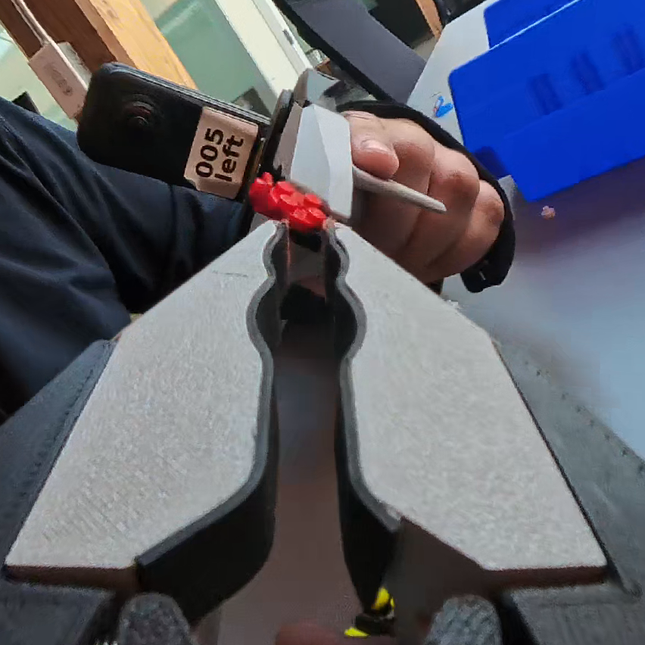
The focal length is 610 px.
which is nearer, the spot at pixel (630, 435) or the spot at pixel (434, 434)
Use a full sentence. For the spot at pixel (630, 435) versus the spot at pixel (434, 434), closer to the camera is the spot at pixel (434, 434).
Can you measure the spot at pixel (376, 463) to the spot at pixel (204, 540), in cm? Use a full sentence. Measured in 3D, the distance from the spot at pixel (376, 463) to the spot at pixel (204, 540) is 2.3 centimeters.
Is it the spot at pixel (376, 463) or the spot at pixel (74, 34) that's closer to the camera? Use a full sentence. Looking at the spot at pixel (376, 463) and the spot at pixel (74, 34), what sits nearer the lens is the spot at pixel (376, 463).
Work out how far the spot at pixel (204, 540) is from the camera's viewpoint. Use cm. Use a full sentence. Relative to the camera, the spot at pixel (204, 540) sits at a depth of 6.8 centimeters.
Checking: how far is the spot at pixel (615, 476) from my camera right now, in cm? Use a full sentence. In this image, the depth of the spot at pixel (615, 476) is roughly 7.7 centimeters.
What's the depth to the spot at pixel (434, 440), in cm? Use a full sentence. Looking through the camera, the spot at pixel (434, 440) is about 8.0 centimeters away.
